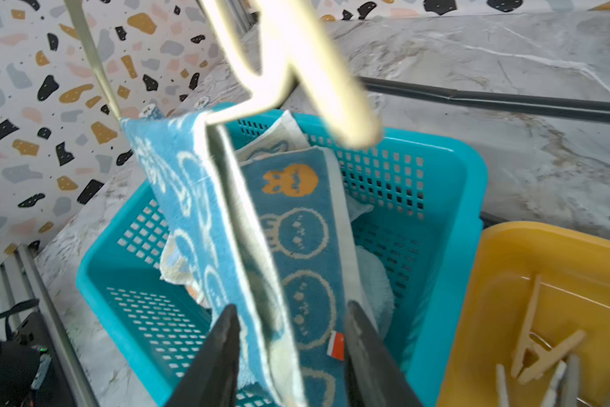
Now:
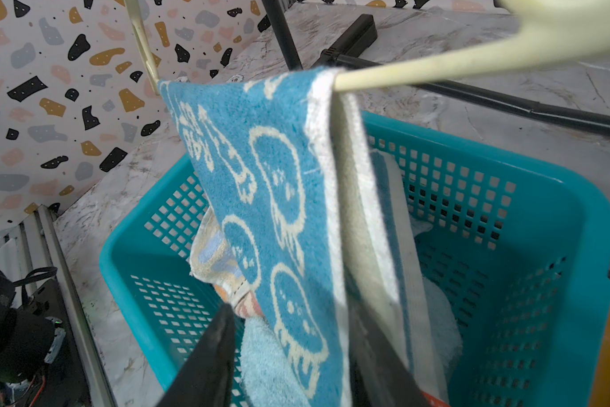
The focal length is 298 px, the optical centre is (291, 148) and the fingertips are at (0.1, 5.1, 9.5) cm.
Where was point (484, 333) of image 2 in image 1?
[417, 291]
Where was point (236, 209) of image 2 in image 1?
[181, 223]
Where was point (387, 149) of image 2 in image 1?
[326, 145]
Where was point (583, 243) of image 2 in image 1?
[463, 195]
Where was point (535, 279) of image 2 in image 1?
[442, 235]
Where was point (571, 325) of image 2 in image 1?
[450, 261]
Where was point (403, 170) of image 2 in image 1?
[341, 161]
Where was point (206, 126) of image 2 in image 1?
[153, 155]
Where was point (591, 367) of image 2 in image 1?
[463, 291]
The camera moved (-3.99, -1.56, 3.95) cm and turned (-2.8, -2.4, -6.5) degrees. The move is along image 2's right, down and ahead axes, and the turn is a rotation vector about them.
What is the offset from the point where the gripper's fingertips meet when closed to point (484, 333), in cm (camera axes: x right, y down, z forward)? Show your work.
Same point in image 1: (417, 291)
Lens distortion: small
Without the rotation = (417, 291) rotated by (2.8, 2.4, 6.5) degrees = (413, 290)
Disparity in x = 413 - 484 = -71 px
Pixels from centre = 413 - 291 = 122 px
Depth = (focal length * move right - pixels from centre * move ahead) / disparity = (298 * (-3.99) - 122 * 3.95) / (-71) = (-1189.02 - 481.9) / (-71) = -1670.92 / (-71) = 23.5 cm
Right of the camera: about 15.2 cm
Down from the camera: about 13.7 cm
From the fingertips = (right, down, depth) - fingertips = (15.2, 13.7, 23.5) - (0.1, 5.1, 9.5) = (15.1, 8.6, 14.0) cm
Between the fingers? no
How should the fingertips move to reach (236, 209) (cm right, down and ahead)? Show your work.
Same point in image 1: (181, 223)
Lens distortion: small
Without the rotation = (181, 223) rotated by (2.8, 2.4, 6.5) degrees = (189, 195)
Disparity in x = 189 - 236 = -47 px
Pixels from centre = 189 - 291 = -102 px
Depth = (focal length * move right - pixels from centre * move ahead) / disparity = (298 * (-3.99) - (-102) * 3.95) / (-47) = (-1189.02 - (-402.9)) / (-47) = -786.12 / (-47) = 16.7 cm
Right of the camera: about -3.1 cm
Down from the camera: about 3.2 cm
From the fingertips = (right, down, depth) - fingertips = (-3.1, 3.2, 16.7) - (0.1, 5.1, 9.5) = (-3.2, -1.9, 7.2) cm
Between the fingers? no
